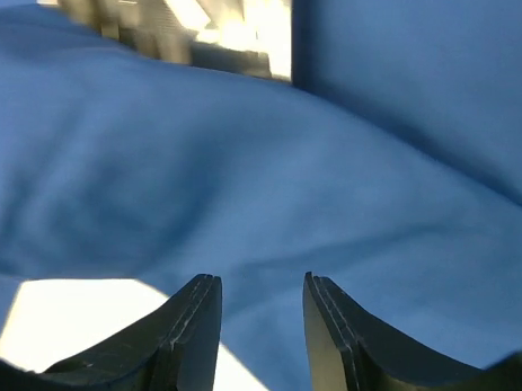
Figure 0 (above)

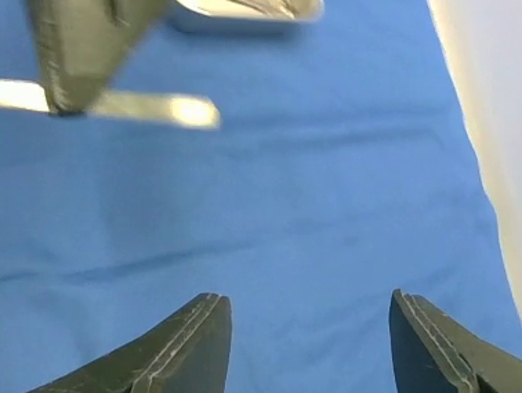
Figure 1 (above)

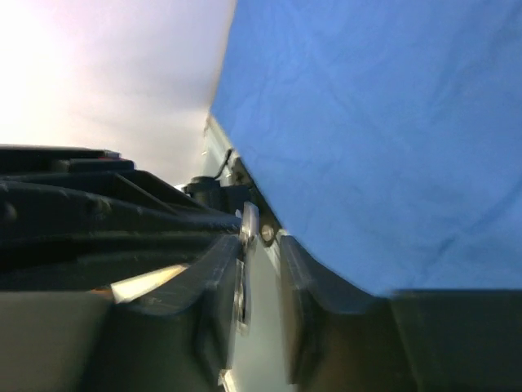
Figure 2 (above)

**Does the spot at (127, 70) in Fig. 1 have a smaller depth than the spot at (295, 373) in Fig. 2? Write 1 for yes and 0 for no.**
0

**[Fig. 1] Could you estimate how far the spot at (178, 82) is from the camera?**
49.1 cm

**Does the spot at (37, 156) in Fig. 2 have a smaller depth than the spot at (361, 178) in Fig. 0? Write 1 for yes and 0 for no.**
1

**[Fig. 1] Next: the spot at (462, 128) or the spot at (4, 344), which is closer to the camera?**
The spot at (4, 344)

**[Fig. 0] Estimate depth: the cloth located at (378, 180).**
24.3 cm

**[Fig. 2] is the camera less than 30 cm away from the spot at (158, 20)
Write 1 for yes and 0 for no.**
0

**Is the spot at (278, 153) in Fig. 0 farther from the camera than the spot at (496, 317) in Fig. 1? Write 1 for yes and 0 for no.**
0

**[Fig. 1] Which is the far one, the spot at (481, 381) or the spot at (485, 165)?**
The spot at (485, 165)

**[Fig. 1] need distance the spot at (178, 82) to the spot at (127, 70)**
4.4 cm

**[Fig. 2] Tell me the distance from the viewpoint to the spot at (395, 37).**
33.0 cm

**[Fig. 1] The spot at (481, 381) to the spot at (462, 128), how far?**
65.2 cm

